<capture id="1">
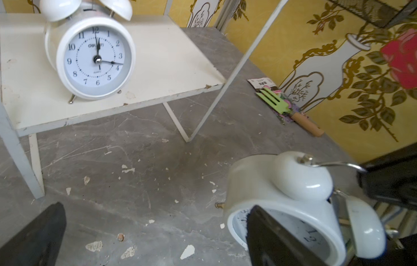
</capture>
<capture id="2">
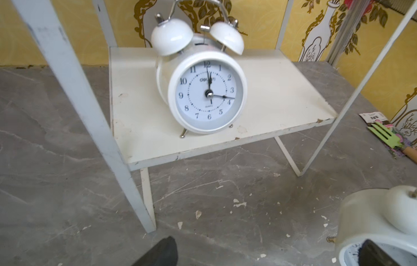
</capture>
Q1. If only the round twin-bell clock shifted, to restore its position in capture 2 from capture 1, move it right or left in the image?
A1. right

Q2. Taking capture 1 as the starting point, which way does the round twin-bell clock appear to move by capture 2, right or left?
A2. right

